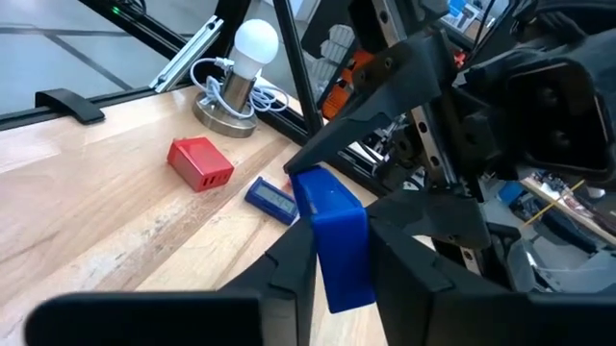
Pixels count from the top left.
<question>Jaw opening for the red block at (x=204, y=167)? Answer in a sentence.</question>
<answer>The width across the red block at (x=204, y=167) works out to 6.4 centimetres.</answer>
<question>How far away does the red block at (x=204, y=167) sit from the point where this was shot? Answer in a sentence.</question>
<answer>The red block at (x=204, y=167) sits 32.1 centimetres from the camera.</answer>
